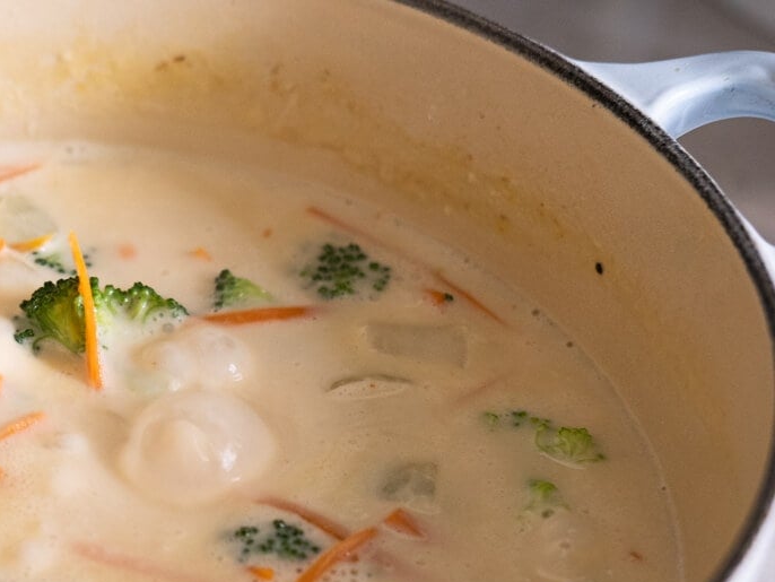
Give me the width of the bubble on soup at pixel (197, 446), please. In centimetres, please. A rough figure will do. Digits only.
3
